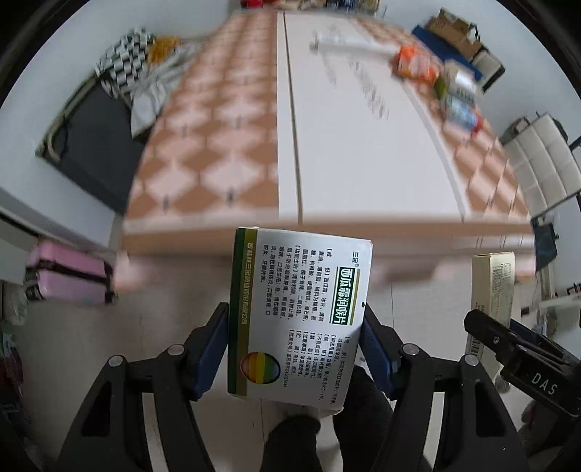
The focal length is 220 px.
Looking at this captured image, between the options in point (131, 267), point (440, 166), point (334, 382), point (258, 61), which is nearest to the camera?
point (334, 382)

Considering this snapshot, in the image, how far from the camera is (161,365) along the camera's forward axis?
0.062m

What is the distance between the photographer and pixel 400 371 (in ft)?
0.215

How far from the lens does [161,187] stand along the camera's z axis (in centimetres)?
23.5

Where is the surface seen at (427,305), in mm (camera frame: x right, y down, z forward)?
(643, 275, 852)

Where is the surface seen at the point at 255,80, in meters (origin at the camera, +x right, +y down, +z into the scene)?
(-0.057, -0.283, 0.299)

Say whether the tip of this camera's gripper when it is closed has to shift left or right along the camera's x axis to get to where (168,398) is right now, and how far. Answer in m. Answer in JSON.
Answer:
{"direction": "left", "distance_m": 0.036}

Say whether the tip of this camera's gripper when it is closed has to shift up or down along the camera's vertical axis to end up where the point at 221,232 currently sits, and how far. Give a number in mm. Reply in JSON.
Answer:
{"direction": "up", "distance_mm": 49}

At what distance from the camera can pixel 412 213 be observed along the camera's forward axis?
0.767ft

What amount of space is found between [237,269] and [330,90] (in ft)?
1.116

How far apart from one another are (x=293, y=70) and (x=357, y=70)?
13.0 cm

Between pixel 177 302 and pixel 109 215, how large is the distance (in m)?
0.560

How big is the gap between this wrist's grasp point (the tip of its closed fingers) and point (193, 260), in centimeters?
12.9

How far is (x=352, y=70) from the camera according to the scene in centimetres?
31.9

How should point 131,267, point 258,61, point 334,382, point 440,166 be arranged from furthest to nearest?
1. point 258,61
2. point 440,166
3. point 131,267
4. point 334,382

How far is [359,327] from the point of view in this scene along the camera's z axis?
0.096 m

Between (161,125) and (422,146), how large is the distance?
40.2 cm

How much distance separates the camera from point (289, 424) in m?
0.644

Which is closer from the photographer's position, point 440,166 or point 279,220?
point 279,220

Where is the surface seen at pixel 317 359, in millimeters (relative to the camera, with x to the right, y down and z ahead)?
(14, 54, 96)

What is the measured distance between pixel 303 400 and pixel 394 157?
29.1cm

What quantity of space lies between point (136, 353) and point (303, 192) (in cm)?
103.8

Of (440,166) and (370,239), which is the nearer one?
(370,239)

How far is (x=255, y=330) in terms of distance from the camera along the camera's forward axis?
0.329ft

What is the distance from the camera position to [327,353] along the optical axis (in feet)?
0.315

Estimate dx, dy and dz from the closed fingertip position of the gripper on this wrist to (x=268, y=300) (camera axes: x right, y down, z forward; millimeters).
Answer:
(-9, -9, -30)

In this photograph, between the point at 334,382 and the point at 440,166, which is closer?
the point at 334,382
